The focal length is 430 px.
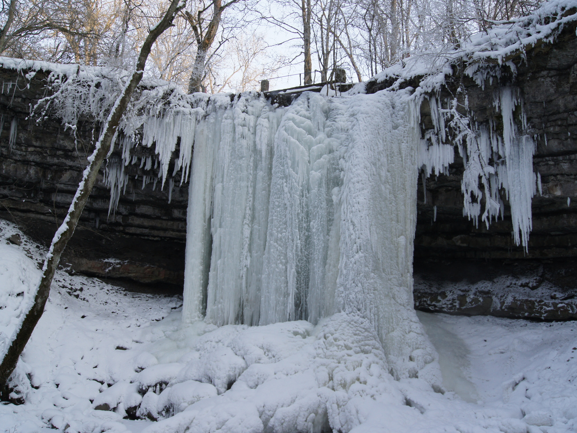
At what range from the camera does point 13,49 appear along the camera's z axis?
9.43 m

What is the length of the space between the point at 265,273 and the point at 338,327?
1.68 metres

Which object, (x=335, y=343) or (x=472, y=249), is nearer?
(x=335, y=343)

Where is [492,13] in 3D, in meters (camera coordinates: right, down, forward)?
(4.51, -4.50, 9.28)

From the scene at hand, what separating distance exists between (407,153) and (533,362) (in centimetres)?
386

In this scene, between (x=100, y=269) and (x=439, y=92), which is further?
(x=100, y=269)

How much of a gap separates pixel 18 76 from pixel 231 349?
6.65m

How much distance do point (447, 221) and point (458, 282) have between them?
1494 mm

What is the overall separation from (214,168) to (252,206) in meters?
1.15

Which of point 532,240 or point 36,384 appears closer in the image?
point 36,384

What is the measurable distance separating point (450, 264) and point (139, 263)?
750cm

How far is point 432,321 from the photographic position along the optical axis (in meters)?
8.65

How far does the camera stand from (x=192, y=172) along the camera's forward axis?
853 centimetres

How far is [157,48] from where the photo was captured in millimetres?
15164

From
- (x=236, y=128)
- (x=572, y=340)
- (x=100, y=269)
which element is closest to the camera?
(x=572, y=340)

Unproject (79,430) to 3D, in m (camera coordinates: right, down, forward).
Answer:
(-2.69, 2.75, 5.63)

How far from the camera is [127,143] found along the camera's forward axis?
8.77m

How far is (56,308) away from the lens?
8588 millimetres

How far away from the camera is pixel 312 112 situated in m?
7.80

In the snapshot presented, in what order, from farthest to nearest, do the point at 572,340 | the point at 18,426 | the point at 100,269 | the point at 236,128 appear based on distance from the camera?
the point at 100,269, the point at 236,128, the point at 572,340, the point at 18,426

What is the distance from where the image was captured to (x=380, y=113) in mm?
7343

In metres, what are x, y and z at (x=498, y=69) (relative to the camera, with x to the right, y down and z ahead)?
(3.26, -2.28, 6.50)

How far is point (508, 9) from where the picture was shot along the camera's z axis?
8734mm
